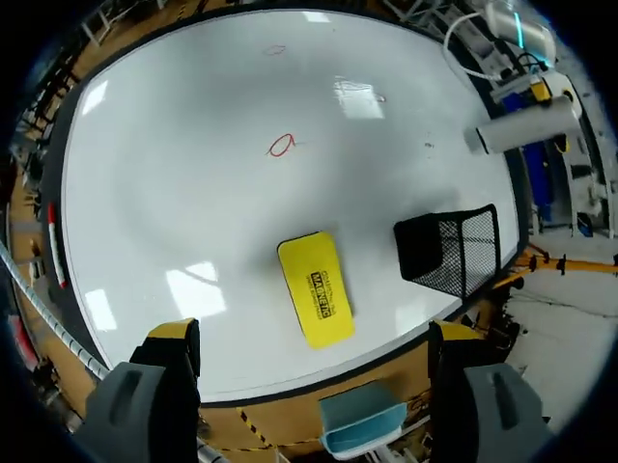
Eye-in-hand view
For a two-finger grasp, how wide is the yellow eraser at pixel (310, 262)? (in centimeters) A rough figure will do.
The yellow eraser at pixel (310, 262): about 5 cm.
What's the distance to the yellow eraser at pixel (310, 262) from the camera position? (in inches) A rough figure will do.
Maybe 7 in.
